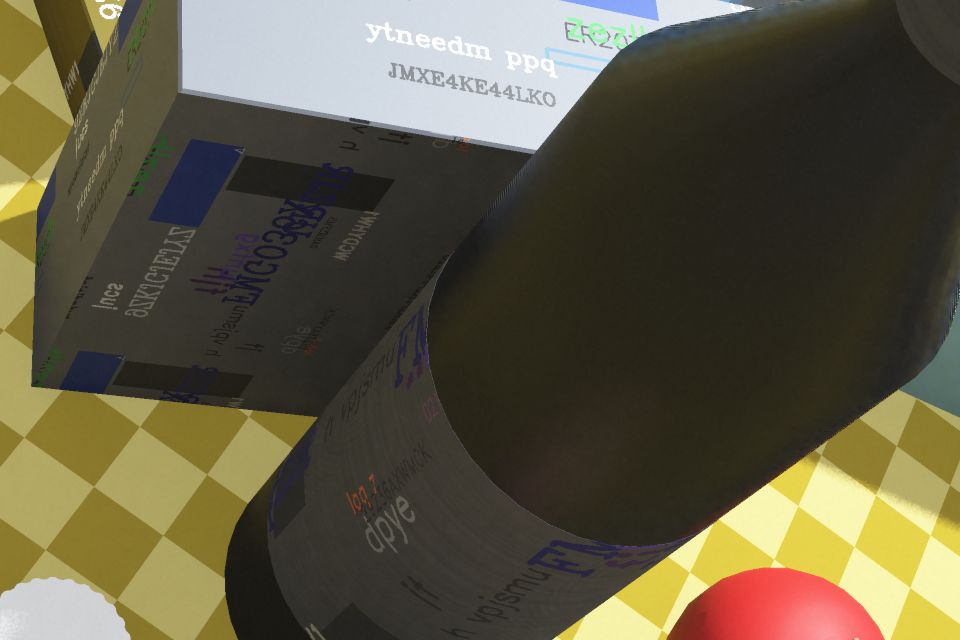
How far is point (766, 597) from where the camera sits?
54.4cm

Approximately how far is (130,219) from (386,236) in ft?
0.215

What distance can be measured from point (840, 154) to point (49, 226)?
0.291 meters

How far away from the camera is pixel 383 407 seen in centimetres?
43.8

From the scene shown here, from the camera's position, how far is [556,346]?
37.1 cm

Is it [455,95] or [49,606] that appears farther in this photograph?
[49,606]

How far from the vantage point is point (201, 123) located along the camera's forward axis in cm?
42.9

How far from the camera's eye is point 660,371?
1.164 ft

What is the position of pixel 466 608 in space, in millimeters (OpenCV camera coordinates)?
(-3, 70, 452)

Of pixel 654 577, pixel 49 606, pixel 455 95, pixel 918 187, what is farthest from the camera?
pixel 654 577

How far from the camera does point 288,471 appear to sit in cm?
50.3

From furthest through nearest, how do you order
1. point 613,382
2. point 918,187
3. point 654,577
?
point 654,577
point 613,382
point 918,187

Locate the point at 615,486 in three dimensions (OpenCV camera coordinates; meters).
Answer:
(0.028, 0.035, 0.389)

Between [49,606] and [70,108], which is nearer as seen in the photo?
[49,606]

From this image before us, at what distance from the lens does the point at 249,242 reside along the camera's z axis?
479 mm

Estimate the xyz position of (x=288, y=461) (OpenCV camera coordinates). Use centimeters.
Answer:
(-5.3, 3.9, 51.0)

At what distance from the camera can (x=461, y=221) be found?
47.8 centimetres

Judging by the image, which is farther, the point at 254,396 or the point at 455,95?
the point at 254,396

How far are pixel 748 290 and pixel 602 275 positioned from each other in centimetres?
2.9

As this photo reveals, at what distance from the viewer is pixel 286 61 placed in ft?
1.422

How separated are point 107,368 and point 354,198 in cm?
11.4

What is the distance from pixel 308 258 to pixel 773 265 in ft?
0.595
